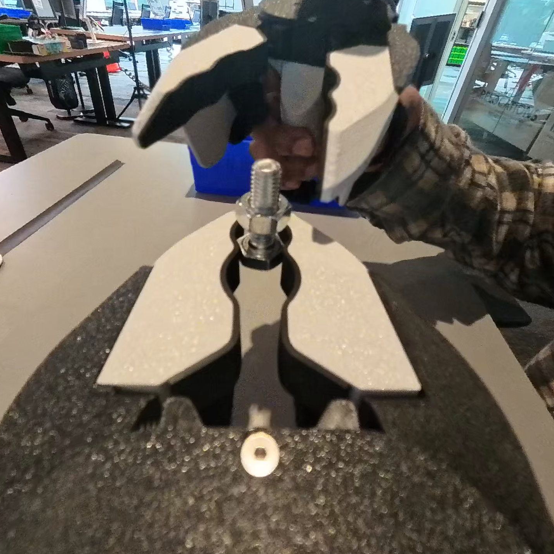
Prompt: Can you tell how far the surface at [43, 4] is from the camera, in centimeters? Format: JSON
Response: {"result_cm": 228.4}

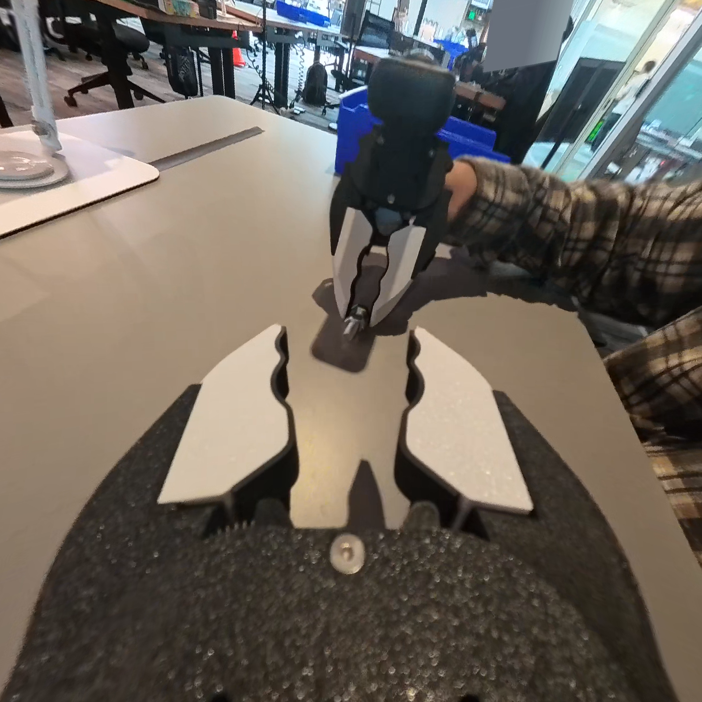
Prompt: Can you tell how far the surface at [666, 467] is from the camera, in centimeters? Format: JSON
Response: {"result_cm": 25.0}

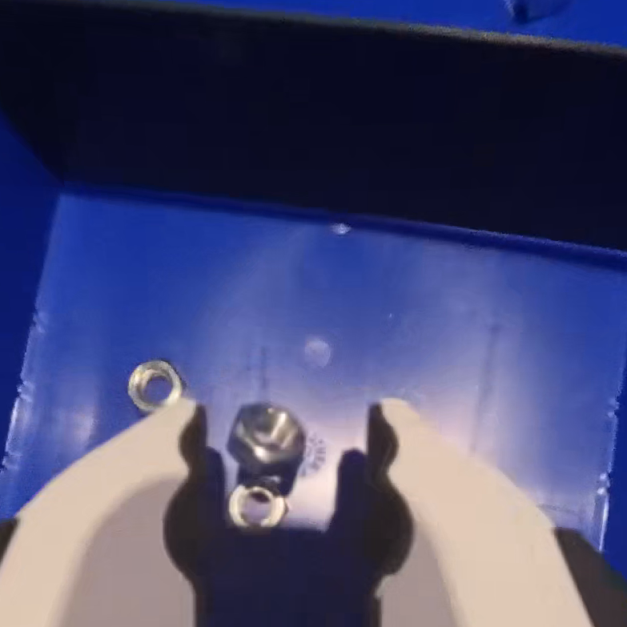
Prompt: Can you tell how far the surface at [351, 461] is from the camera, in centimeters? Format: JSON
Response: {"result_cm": 19.1}

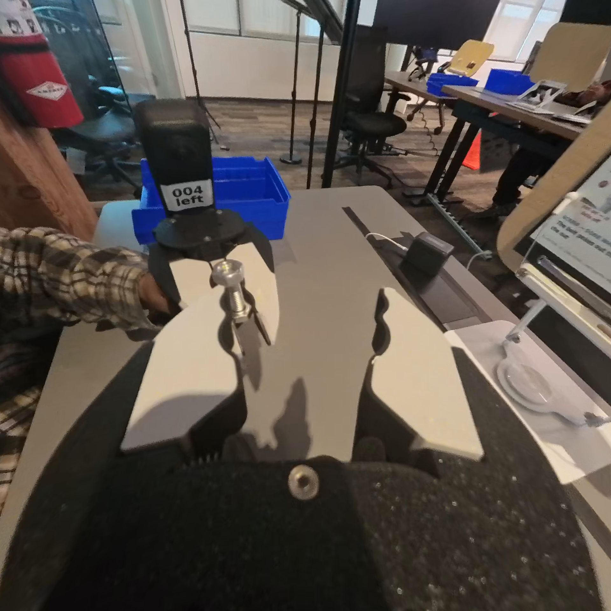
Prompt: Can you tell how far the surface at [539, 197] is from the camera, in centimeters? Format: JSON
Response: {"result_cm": 31.1}

